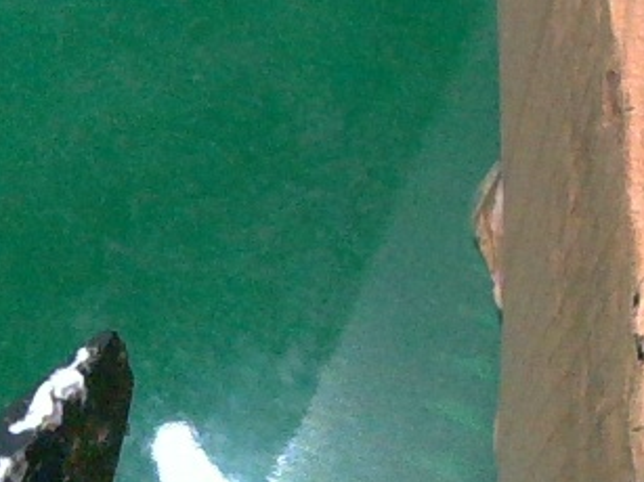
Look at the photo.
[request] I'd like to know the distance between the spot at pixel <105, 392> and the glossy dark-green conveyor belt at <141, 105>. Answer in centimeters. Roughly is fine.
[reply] 30
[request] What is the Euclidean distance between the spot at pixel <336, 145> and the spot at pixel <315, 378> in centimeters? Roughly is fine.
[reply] 11
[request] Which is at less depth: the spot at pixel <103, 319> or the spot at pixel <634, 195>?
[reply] spot at pixel <634, 195>
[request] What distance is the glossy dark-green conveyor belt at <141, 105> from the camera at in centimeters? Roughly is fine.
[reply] 39
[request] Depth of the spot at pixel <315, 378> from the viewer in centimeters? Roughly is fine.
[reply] 31
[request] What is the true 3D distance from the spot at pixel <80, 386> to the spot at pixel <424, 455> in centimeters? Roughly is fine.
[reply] 22
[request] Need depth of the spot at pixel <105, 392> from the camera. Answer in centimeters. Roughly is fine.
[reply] 10
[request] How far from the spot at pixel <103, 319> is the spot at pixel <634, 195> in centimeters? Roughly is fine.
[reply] 25
